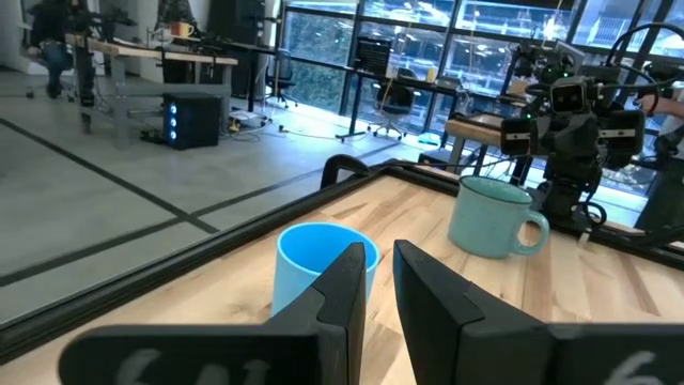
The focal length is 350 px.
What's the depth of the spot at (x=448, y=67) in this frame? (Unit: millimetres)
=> Looks like 4210 mm.
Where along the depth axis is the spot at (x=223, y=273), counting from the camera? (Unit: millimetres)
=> Around 379 mm.
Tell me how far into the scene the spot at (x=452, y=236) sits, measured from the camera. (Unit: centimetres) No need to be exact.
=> The camera is 55 cm from the spot at (x=452, y=236).
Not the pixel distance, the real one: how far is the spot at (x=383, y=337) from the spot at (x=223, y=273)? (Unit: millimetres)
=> That's roughly 183 mm.
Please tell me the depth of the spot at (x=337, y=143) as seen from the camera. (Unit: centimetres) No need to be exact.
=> That's 441 cm.
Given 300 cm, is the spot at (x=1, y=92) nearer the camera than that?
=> No
